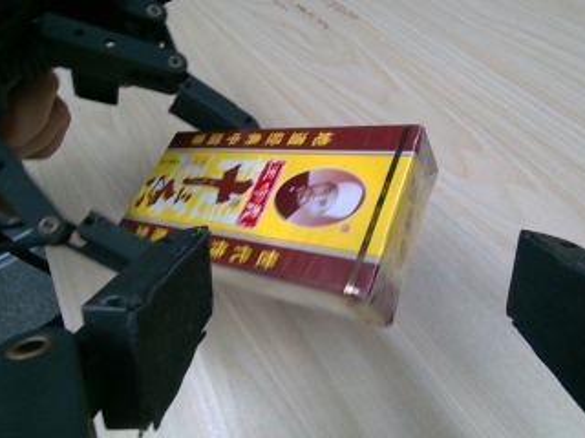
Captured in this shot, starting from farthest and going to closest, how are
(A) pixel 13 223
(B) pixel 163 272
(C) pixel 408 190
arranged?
(A) pixel 13 223
(C) pixel 408 190
(B) pixel 163 272

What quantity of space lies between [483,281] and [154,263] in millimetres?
170

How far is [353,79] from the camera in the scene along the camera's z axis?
0.29 metres

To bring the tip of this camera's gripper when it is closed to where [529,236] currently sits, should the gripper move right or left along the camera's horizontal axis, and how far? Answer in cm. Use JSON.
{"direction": "right", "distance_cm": 3.6}

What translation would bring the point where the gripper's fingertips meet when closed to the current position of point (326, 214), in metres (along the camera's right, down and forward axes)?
(-0.007, -0.008, 0.009)

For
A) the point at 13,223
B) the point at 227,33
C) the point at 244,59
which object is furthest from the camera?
the point at 227,33

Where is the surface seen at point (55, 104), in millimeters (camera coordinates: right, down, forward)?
(-107, -52, 187)

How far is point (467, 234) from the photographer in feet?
0.68

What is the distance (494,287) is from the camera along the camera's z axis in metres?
0.19

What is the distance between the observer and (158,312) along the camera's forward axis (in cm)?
7.0

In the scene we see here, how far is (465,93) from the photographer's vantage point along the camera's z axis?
265 mm

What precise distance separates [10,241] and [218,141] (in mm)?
80

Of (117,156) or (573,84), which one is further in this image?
(117,156)

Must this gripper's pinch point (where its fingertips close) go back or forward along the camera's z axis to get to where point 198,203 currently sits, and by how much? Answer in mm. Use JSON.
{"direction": "forward", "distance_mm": 42}

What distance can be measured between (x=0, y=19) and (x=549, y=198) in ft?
0.84

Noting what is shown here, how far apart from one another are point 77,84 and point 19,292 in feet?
3.60

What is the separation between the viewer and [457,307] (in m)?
0.19

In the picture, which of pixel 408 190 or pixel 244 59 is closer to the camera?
pixel 408 190

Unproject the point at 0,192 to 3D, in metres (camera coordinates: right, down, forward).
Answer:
(-0.091, -0.008, 0.131)

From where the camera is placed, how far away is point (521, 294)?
0.288 ft

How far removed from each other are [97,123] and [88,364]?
0.30 metres

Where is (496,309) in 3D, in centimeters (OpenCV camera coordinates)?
(9.8, 4.4, 18.4)

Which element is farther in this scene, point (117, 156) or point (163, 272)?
point (117, 156)

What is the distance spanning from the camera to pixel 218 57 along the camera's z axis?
13.59 inches

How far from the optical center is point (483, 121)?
24.8cm

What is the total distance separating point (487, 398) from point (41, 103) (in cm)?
22.6

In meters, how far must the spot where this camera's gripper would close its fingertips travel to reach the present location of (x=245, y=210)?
0.04
